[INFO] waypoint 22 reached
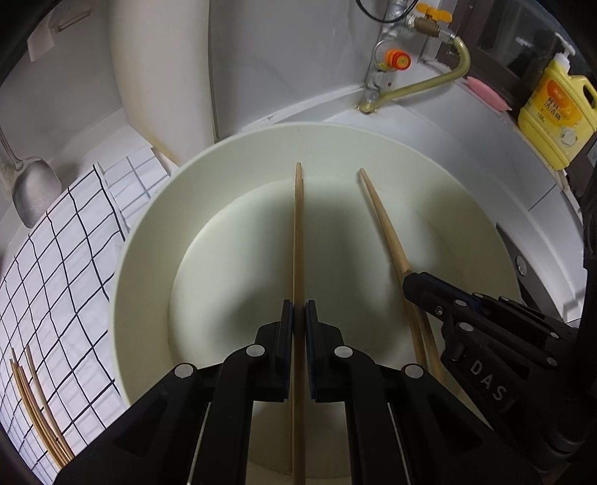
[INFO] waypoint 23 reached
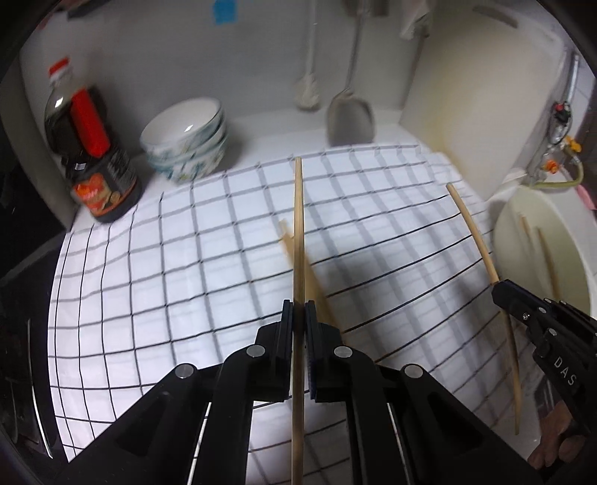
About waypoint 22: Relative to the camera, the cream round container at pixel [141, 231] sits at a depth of 11 centimetres.
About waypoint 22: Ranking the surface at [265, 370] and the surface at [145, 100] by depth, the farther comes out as the surface at [145, 100].
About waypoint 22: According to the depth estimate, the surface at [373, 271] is 18 centimetres from the camera.
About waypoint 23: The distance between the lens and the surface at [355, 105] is 31 centimetres.
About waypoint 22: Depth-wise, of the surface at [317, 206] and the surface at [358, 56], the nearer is the surface at [317, 206].
